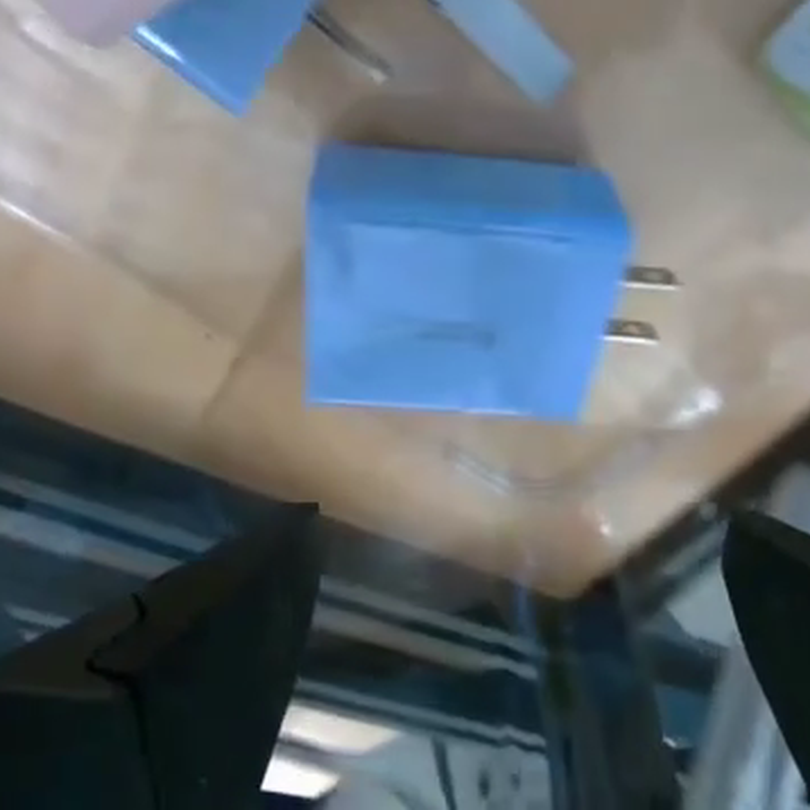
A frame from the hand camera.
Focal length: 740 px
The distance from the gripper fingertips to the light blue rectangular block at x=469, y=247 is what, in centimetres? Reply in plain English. 4.8 cm.
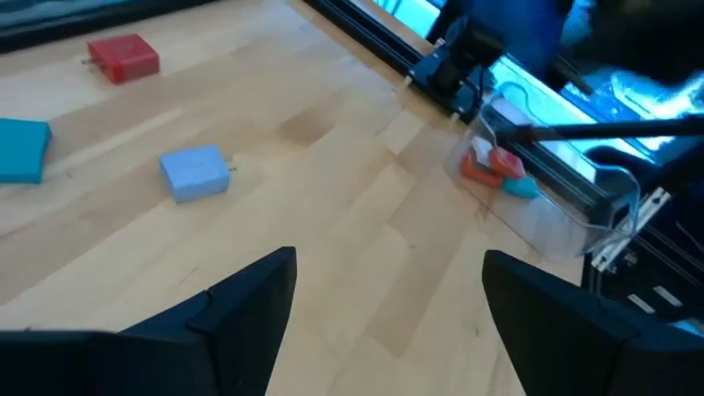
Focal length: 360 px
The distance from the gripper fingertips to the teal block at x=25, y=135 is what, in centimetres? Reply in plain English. 38.4 cm.
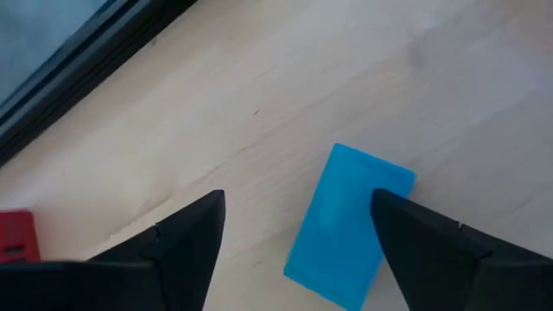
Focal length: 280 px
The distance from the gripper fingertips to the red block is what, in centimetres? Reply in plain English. 20.5 cm.
